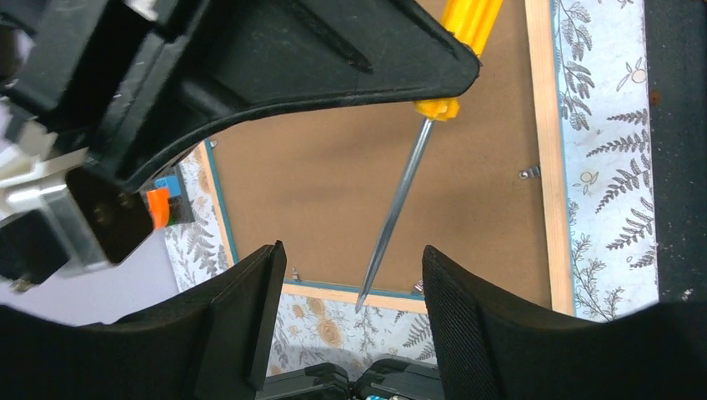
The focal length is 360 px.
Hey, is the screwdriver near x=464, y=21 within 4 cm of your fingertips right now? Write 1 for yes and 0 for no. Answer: 0
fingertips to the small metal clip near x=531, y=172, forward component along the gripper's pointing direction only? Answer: About 11.6 cm
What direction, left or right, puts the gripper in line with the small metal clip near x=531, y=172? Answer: Right
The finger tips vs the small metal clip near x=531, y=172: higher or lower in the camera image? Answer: Lower
